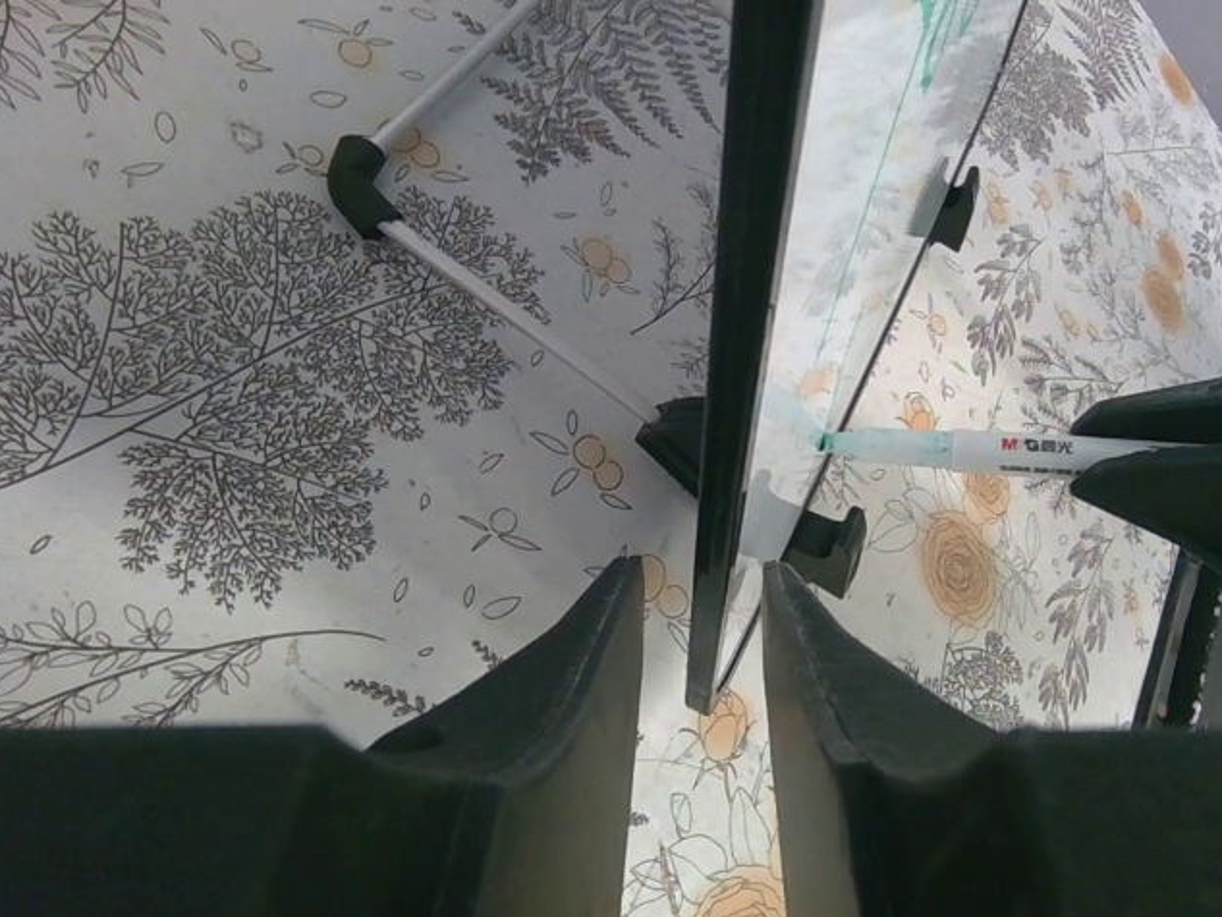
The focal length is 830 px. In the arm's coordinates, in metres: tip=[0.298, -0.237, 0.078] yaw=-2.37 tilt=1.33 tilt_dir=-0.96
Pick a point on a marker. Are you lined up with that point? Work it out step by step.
Marker: pixel (968, 452)
Where the gripper would land, going straight down: (553, 640)
Error right in the image ~ 0.063 m
Error up in the image ~ 0.036 m
Image right, in the arm's axes = (cos(yaw), sin(yaw)) = (cos(-2.37), sin(-2.37)) = (-0.717, -0.697)
Image up, in the arm's axes = (-sin(yaw), cos(yaw)) = (0.697, -0.717)
Move = error right * image right + error up * image up = 0.063 * (-0.717, -0.697) + 0.036 * (0.697, -0.717) = (-0.020, -0.070) m
Target = tip + move = (0.298, -0.237) + (-0.020, -0.070) = (0.278, -0.307) m
Distance to move = sqrt((-0.020)**2 + (-0.070)**2) = 0.073 m
Lined up (within 0.02 m)? 0.073 >= 0.02, so no
